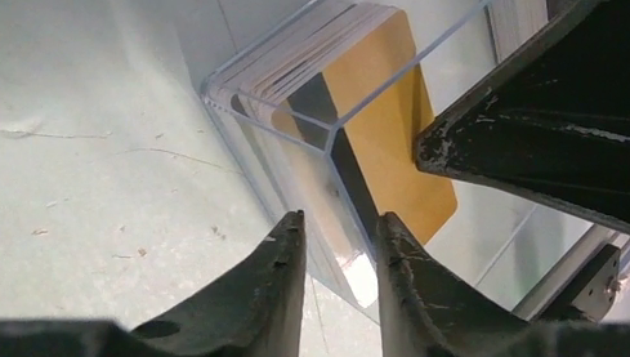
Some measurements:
Based on this photo, what's the distance between the spot at pixel (44, 302) and the spot at pixel (485, 163), in centimetres? Roughly is fine. Digits only.
=> 13
Work out how far the spot at pixel (99, 253) is from the camera's viewpoint. (in centimetres) Roughly is fine. Digits only.
=> 17
Measure how far the spot at pixel (275, 195) and the spot at pixel (628, 186) are from each other. (in centimetres) Roughly is fine. Digits only.
=> 11
Is the spot at pixel (44, 302) at a shallower depth than the spot at pixel (286, 334)? Return a boolean.
=> false
How far apart, point to point, are the spot at pixel (258, 170) and the spot at pixel (99, 253), in centimetres? Roughly is fine. Digits only.
=> 6
Please report the distance between the lens and the spot at pixel (485, 163). (in centimetres) Roughly is fine. Digits only.
=> 17
Would you say the spot at pixel (258, 170) sits under 7.9 cm away from the camera? Return a boolean.
=> false
